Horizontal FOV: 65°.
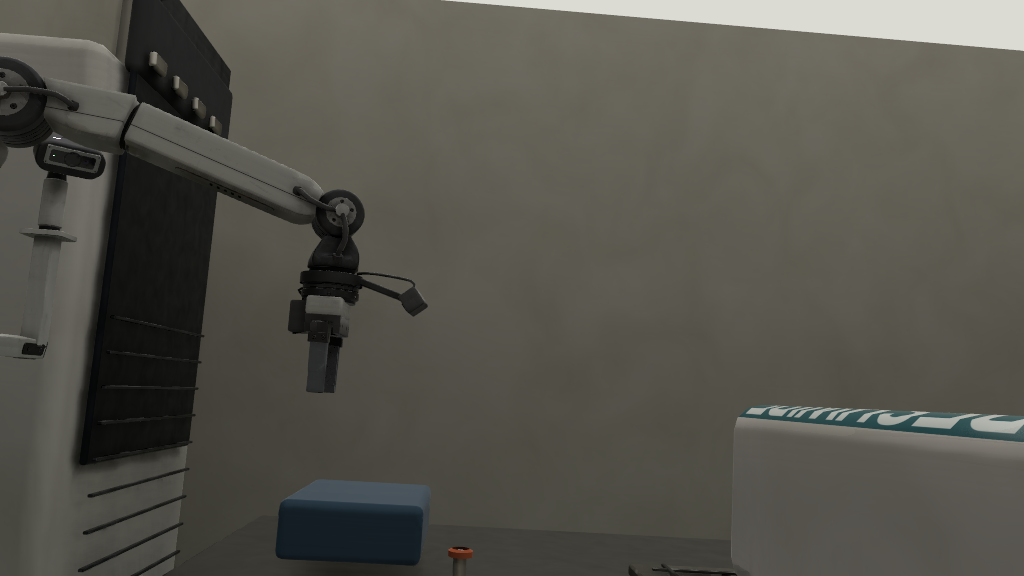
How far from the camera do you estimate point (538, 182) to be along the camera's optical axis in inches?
134.38

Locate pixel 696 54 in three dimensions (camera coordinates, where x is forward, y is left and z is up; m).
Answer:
(3.532, -0.814, 1.030)

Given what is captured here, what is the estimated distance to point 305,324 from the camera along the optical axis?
0.869 meters

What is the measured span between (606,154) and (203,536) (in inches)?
89.09

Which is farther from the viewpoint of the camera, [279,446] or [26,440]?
[279,446]

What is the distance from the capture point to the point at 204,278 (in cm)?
246.8

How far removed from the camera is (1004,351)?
344.1 cm

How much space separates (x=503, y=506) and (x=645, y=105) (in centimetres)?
180.4

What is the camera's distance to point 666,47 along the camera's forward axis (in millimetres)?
3527

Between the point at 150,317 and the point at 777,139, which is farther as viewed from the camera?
the point at 777,139

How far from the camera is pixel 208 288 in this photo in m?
3.272

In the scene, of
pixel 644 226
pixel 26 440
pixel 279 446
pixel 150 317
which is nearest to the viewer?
pixel 26 440

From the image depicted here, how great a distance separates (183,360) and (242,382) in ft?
3.177

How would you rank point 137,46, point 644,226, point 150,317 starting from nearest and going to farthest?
point 137,46
point 150,317
point 644,226

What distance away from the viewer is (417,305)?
2.911 feet

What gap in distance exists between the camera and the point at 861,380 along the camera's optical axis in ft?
11.111

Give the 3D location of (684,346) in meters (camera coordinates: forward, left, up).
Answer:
(3.360, -0.724, -0.245)

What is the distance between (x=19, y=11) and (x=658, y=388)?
270.0 centimetres

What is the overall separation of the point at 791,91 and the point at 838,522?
2.938m

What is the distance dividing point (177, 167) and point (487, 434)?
2.526 metres

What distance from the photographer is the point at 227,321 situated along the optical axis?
3.260 metres

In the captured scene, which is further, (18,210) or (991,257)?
(991,257)

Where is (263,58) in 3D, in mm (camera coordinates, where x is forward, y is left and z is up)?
(3411, 1059, 978)
